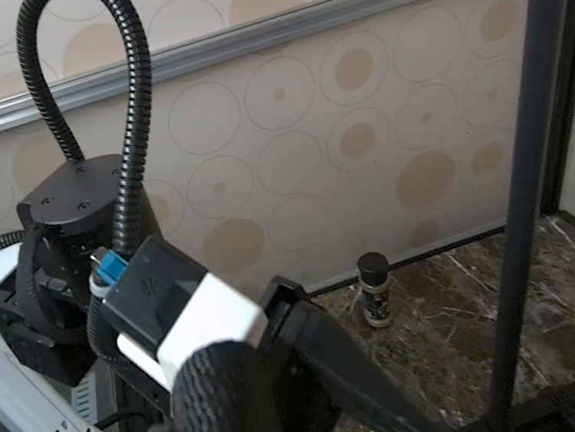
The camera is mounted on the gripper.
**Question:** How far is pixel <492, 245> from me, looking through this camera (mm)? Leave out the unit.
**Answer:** 927

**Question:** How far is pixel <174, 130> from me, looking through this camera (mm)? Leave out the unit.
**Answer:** 688

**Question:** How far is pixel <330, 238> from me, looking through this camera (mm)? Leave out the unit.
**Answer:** 903

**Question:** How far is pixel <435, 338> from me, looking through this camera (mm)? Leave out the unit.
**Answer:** 802

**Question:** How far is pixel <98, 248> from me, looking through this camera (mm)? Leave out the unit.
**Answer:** 242

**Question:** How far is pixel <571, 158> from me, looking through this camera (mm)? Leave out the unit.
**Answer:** 947

